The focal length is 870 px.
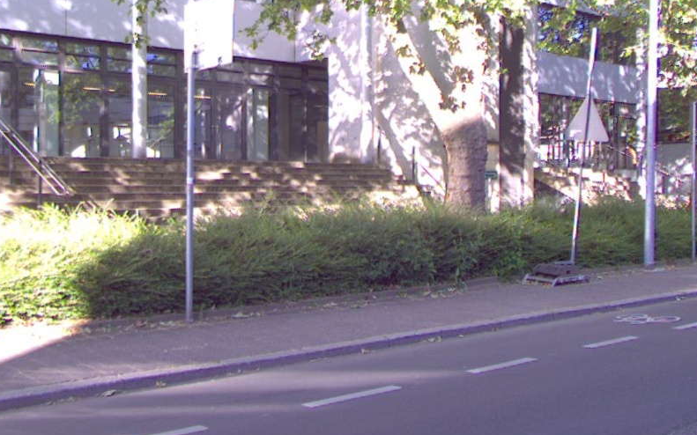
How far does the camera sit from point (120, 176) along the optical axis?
58.9 feet

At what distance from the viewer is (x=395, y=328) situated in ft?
31.8

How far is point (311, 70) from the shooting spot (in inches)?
1378

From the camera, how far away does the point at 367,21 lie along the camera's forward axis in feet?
81.2

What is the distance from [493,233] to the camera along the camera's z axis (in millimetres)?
13904

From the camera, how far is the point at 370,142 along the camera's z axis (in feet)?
81.7

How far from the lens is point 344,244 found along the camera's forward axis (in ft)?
39.8

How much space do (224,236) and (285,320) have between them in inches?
74.5

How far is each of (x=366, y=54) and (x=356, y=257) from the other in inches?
542

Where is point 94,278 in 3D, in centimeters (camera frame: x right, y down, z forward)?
(-271, 63, 915)

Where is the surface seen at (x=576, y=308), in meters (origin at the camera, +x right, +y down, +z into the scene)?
(2.97, 1.14, 11.91)

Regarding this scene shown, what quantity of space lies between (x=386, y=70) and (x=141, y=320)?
17.1m

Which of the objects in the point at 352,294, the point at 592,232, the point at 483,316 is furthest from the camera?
the point at 592,232

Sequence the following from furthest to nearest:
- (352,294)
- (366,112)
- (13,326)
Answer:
(366,112), (352,294), (13,326)

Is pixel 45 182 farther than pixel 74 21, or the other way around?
pixel 74 21

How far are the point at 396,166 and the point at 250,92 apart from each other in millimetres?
6117

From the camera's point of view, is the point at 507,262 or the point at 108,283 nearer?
the point at 108,283

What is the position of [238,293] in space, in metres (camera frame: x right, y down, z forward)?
(-1.34, 0.88, 10.57)

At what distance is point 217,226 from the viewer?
11715 millimetres

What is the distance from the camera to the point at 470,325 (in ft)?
33.9

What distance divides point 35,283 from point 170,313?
1631 mm

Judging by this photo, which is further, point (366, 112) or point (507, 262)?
point (366, 112)

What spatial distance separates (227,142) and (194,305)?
20.9 metres
